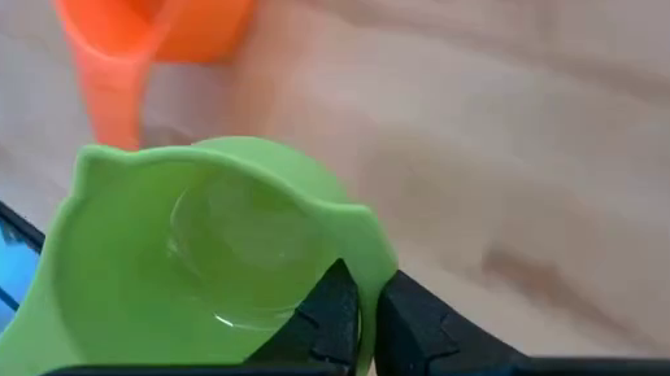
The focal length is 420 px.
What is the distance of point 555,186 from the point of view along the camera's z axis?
160 millimetres

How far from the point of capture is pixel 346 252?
8.9 cm

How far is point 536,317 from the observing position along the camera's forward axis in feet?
0.560

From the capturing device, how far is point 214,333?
0.130 metres

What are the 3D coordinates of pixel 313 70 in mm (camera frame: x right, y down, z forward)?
(-10, -54, 198)

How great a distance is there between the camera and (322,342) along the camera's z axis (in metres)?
0.062

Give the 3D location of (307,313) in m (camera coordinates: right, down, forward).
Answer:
(-0.005, 0.022, 0.072)

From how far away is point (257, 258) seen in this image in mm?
132

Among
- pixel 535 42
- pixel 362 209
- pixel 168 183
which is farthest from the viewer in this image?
pixel 535 42

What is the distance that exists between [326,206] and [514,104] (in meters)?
0.108

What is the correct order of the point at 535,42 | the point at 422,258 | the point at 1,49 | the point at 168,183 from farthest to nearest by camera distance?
1. the point at 1,49
2. the point at 422,258
3. the point at 535,42
4. the point at 168,183

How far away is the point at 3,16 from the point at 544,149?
0.371 metres

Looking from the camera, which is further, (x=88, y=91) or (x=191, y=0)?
(x=88, y=91)

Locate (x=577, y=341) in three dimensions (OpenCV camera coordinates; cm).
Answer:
(9.6, 6.1, 16.5)

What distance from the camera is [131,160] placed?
0.090 meters

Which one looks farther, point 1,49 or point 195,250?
point 1,49

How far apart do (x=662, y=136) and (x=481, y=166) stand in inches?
2.32

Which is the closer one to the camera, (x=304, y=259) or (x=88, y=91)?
(x=304, y=259)

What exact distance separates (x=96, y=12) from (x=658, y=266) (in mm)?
252

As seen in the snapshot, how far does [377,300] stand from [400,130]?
0.110 m

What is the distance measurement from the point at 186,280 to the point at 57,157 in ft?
0.787

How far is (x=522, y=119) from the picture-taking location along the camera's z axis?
162mm

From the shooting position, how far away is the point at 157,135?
253 millimetres
